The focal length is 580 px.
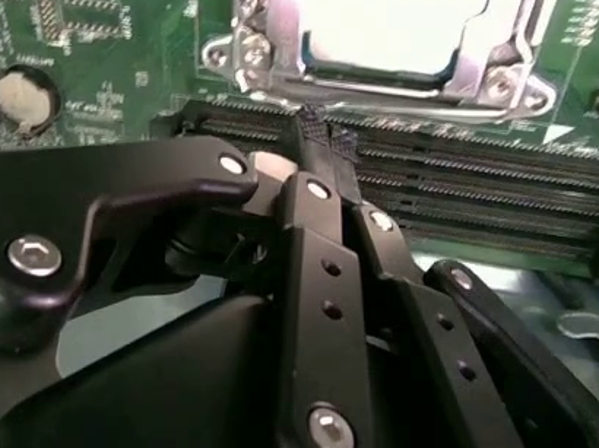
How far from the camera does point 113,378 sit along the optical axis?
0.215 feet

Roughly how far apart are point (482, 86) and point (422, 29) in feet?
0.081

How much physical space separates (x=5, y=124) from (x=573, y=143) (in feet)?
0.620

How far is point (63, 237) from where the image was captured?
7.5 cm

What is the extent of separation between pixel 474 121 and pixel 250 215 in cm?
9.2

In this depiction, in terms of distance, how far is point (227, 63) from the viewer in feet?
0.568

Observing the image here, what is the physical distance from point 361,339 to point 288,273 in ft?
0.048

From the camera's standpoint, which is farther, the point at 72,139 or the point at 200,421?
the point at 72,139

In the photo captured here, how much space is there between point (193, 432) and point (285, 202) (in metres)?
0.054

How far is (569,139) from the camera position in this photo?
17.4cm

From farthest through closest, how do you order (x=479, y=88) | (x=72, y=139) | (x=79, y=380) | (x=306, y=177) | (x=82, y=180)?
(x=72, y=139)
(x=479, y=88)
(x=306, y=177)
(x=82, y=180)
(x=79, y=380)

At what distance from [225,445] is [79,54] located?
15.2cm

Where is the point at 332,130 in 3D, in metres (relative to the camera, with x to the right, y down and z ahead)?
(0.009, -0.025, 0.156)

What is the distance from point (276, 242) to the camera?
4.06 inches

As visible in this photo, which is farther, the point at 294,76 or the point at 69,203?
the point at 294,76

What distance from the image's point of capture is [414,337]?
9.0cm

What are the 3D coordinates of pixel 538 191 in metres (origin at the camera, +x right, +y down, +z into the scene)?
(0.074, -0.010, 0.184)

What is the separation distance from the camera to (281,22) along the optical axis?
157 millimetres

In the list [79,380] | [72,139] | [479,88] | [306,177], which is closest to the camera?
[79,380]

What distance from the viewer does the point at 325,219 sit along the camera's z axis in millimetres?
110

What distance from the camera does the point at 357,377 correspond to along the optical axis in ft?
0.240

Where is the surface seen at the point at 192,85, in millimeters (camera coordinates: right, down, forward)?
(-34, -44, 180)

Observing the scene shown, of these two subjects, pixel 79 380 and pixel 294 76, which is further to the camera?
pixel 294 76
